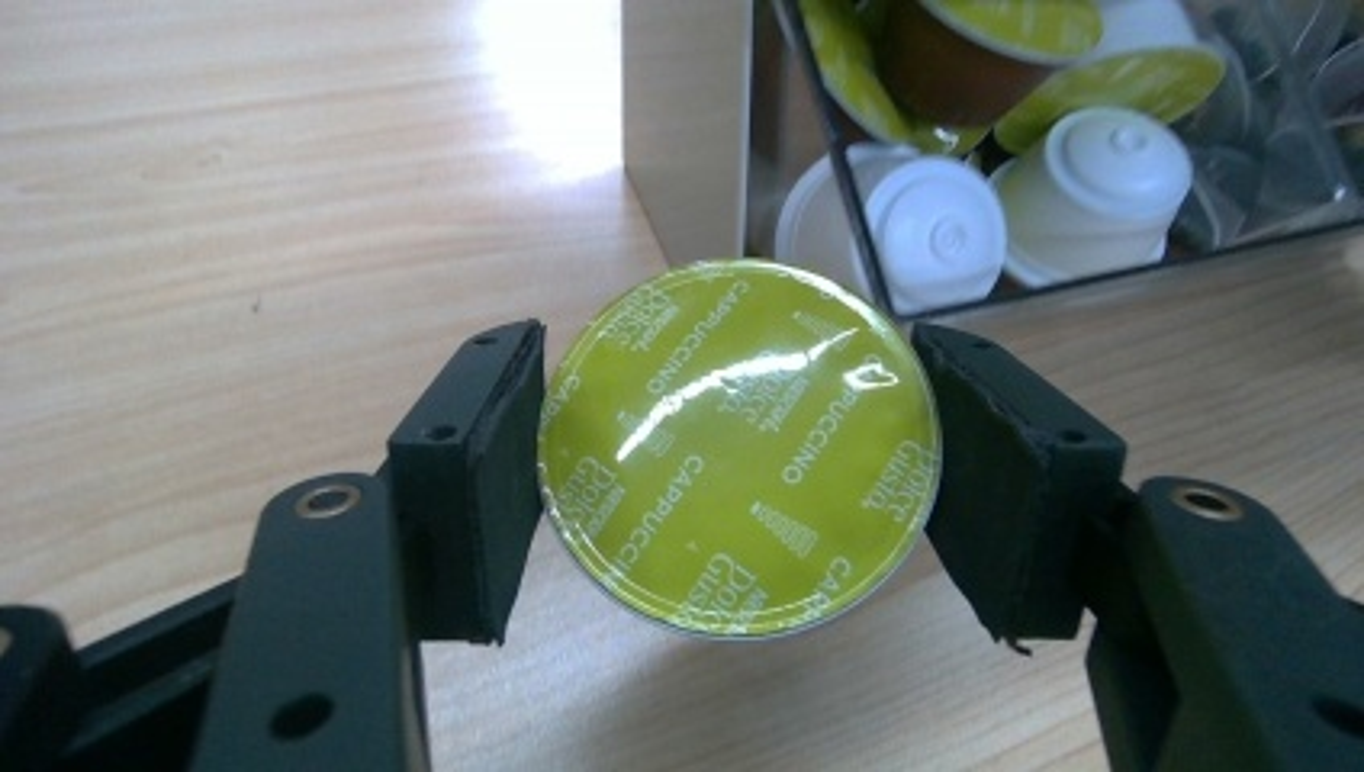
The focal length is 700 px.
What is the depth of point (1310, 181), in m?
0.19
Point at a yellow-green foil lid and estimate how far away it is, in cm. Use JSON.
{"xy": [741, 442], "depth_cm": 8.5}
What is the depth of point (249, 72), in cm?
31.0
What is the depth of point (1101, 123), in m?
0.18
